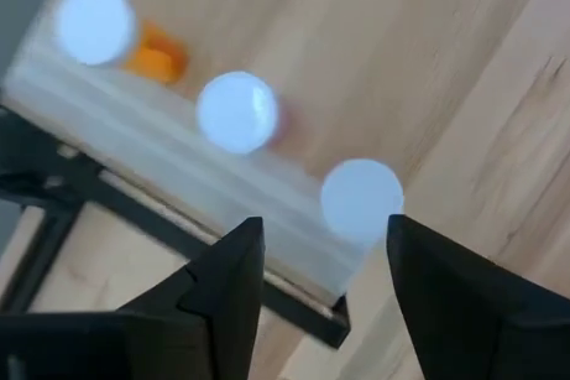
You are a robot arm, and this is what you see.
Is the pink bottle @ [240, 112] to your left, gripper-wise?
Yes.
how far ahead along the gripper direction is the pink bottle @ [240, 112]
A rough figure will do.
3cm in the pointing direction.
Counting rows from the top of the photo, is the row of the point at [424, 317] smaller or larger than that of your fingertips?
The row number is larger for the point at [424, 317].
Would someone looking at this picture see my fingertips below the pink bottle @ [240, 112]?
Yes.
